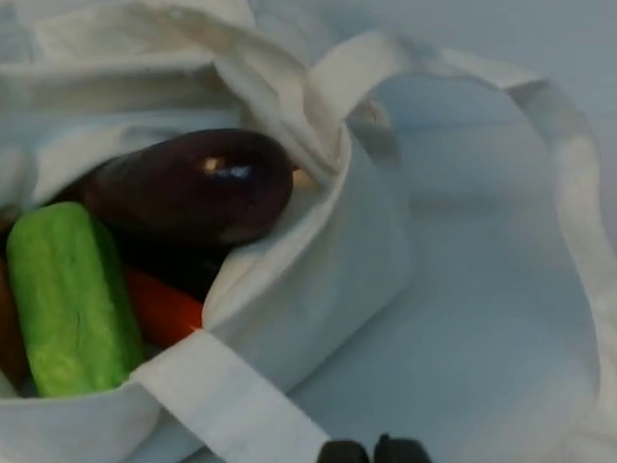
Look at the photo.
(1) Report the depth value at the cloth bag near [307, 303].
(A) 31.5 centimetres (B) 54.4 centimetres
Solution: A
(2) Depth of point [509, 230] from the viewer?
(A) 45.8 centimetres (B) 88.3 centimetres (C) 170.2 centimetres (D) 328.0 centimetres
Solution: A
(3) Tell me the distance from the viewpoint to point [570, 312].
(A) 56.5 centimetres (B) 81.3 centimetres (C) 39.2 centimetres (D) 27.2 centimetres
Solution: C
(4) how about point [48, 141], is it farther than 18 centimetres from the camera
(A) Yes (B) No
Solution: A
